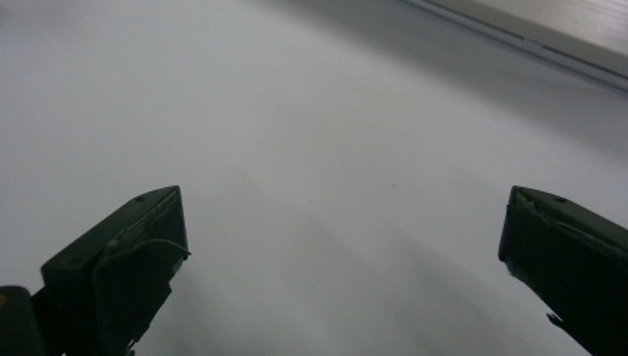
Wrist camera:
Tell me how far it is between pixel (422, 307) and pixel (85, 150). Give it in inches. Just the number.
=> 6.9
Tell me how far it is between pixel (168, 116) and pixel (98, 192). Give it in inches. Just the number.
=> 2.0
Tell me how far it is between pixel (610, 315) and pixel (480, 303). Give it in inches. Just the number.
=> 2.3
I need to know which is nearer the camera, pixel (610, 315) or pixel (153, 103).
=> pixel (610, 315)
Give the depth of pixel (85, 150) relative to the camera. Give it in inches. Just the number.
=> 6.4
